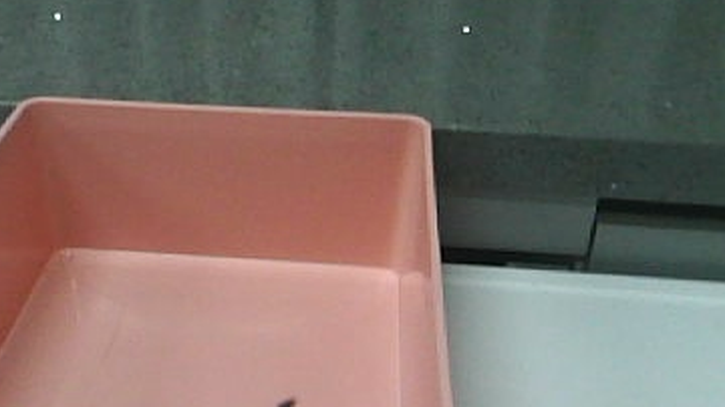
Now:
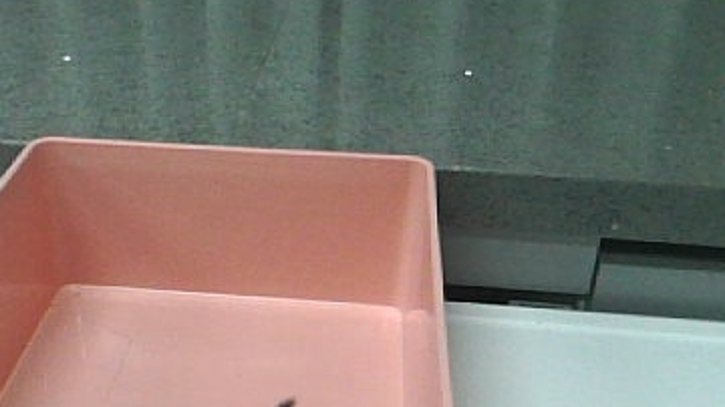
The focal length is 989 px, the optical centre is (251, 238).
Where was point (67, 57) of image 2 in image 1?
[58, 14]
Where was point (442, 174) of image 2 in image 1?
[439, 133]
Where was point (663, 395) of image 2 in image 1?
[660, 356]
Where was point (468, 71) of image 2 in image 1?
[465, 27]
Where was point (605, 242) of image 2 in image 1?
[603, 202]
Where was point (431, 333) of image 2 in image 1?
[428, 296]
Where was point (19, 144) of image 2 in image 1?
[9, 105]
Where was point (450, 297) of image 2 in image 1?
[447, 259]
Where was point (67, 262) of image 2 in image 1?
[61, 226]
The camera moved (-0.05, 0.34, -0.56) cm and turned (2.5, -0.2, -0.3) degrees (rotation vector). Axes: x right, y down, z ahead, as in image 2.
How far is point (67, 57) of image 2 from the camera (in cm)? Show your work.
Match in image 1: (58, 14)
Lens distortion: small
Corrected for the turn = (58, 14) rotated by (-2.5, 0.2, 0.3) degrees = (64, 58)
Parallax in x = 64 - 67 = -3 px, too small to triangulate
Depth ≈ 74.2 cm
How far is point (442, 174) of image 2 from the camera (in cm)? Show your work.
Match in image 1: (439, 133)
Lens distortion: small
Corrected for the turn = (439, 133) rotated by (-2.5, 0.2, 0.3) degrees = (442, 177)
Parallax in y = 177 - 174 = 3 px, too small to triangulate
Depth ≈ 58.2 cm
